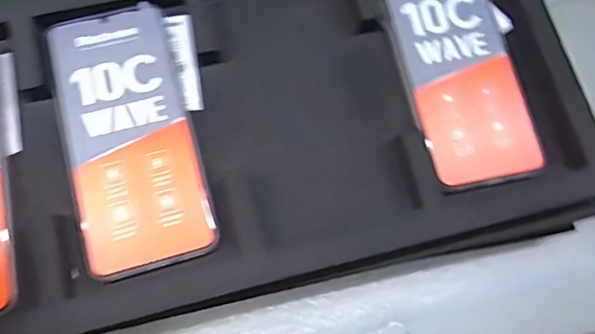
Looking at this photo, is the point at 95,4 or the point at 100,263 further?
the point at 95,4

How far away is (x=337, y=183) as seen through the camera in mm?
351

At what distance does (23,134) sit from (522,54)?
35.0cm

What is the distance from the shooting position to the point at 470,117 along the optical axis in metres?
0.36

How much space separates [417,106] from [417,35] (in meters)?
0.05

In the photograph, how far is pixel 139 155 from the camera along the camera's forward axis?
32.0 cm

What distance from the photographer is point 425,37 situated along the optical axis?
36.8 centimetres

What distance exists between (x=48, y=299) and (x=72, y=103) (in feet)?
0.39

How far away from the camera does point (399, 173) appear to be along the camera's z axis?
340mm

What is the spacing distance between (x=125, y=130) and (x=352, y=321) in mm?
216

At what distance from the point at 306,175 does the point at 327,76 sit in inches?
2.82

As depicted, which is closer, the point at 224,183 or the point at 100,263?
the point at 100,263

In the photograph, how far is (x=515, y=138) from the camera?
359 mm

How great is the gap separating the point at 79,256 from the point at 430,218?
216 millimetres

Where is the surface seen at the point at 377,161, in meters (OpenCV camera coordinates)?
(0.052, -0.005, 0.345)

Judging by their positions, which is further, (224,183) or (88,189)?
(224,183)

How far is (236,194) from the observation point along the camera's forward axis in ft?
1.15

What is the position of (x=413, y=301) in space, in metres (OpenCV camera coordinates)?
(0.088, 0.101, 0.413)

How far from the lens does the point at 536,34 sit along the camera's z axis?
0.37 meters

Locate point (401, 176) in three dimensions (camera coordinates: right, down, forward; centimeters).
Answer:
(6.6, 0.5, 33.9)

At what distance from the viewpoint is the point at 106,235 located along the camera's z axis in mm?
311
